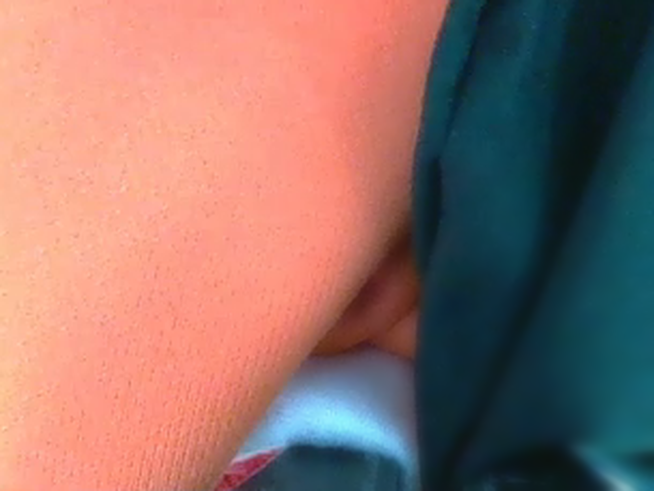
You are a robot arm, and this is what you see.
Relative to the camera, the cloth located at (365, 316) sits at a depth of 12.4 cm.
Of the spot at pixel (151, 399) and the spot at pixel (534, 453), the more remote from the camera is the spot at pixel (151, 399).
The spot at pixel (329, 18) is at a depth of 12.6 cm.
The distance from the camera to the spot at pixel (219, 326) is 11.4 cm.
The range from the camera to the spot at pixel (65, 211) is 12.3 cm.
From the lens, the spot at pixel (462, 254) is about 11.2 cm away.
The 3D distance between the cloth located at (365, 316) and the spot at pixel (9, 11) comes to 6.9 cm.
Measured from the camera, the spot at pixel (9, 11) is 13.0 cm away.
